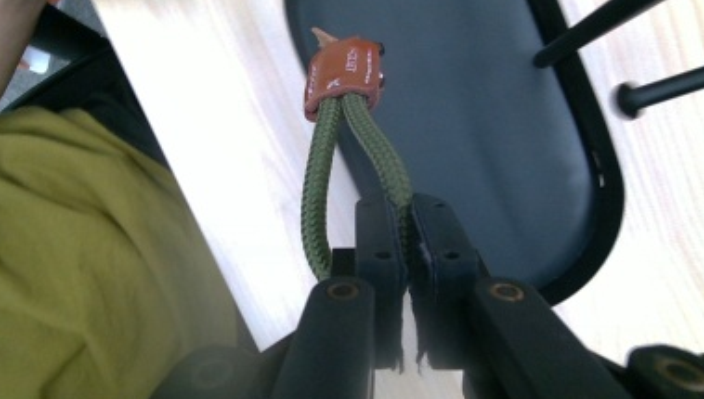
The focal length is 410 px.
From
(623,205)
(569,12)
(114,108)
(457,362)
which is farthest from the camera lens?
(114,108)

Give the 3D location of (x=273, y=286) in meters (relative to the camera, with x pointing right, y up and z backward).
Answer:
(-0.060, -0.067, -0.312)

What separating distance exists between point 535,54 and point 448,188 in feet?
0.340

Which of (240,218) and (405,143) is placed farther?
(240,218)

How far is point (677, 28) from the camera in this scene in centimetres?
24.9

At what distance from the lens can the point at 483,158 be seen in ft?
0.904

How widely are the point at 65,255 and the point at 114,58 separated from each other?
235 mm

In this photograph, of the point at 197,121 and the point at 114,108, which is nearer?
the point at 197,121

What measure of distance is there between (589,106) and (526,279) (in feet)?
0.402

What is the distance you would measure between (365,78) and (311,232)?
5.8cm

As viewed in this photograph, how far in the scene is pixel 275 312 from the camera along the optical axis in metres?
0.315

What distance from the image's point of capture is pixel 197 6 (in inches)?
11.29

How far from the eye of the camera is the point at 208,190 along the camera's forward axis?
1.005 feet

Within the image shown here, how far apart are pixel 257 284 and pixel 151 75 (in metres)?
0.174

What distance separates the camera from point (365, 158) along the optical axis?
0.285m

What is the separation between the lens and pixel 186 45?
292 millimetres

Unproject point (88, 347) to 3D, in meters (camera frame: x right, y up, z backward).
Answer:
(-0.226, -0.128, -0.350)

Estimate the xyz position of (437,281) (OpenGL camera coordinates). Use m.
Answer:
(0.017, -0.016, -0.077)

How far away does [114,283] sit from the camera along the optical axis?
345 mm

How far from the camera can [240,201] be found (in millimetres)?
305

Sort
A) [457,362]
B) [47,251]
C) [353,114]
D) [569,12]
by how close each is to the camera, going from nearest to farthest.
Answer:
1. [457,362]
2. [353,114]
3. [569,12]
4. [47,251]

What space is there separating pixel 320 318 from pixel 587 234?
26.4 centimetres

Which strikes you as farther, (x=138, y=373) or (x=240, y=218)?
(x=138, y=373)
